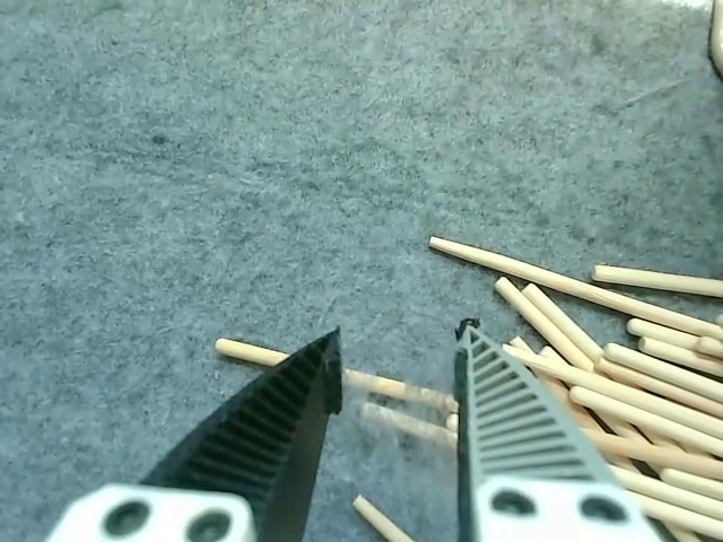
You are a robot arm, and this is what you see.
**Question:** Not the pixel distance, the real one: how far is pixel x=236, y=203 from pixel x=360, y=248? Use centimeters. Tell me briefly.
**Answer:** Estimated: 5.1 cm.

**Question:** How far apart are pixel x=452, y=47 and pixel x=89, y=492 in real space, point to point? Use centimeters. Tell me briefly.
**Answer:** Around 21.4 cm.

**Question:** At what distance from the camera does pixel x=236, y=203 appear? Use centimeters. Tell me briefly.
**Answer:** The camera is 19.6 cm from pixel x=236, y=203.

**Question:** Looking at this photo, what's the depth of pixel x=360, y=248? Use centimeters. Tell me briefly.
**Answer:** It's about 19.0 cm away.

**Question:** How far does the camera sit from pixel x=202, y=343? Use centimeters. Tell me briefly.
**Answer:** The camera is 18.8 cm from pixel x=202, y=343.

